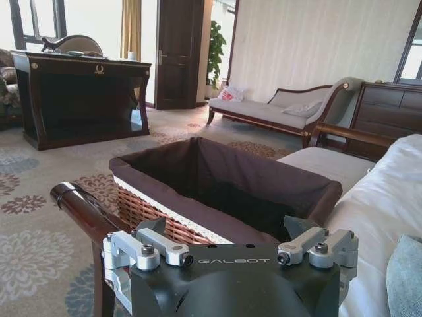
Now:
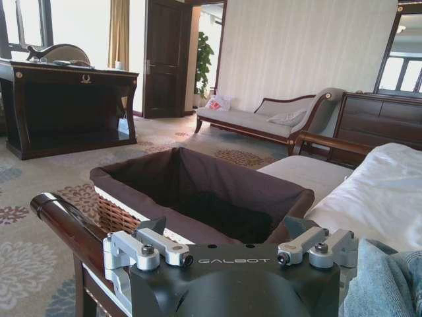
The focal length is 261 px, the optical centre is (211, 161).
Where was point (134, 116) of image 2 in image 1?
[147, 107]
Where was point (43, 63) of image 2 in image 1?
[57, 54]
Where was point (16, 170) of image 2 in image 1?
[33, 160]
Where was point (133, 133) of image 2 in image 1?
[146, 124]
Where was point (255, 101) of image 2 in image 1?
[269, 92]
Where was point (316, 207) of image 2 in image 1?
[343, 200]
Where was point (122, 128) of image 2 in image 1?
[135, 119]
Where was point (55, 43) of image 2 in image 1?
[68, 34]
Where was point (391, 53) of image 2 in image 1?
[414, 41]
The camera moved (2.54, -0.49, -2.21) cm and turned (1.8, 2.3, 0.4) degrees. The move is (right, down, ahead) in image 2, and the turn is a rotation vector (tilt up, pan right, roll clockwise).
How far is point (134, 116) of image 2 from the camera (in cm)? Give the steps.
In image 1: (147, 107)
Lens distortion: small
Corrected for the turn = (147, 107) rotated by (-1.8, -2.3, -0.4) degrees = (136, 115)
Disparity in x = 136 - 134 = 2 px, too small to triangulate
Estimated depth: about 439.4 cm
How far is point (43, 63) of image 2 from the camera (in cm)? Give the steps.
In image 1: (57, 54)
Lens distortion: small
Corrected for the turn = (57, 54) rotated by (-1.8, -2.3, -0.4) degrees = (44, 62)
Disparity in x = 44 - 43 = 1 px, too small to triangulate
Estimated depth: about 208.8 cm
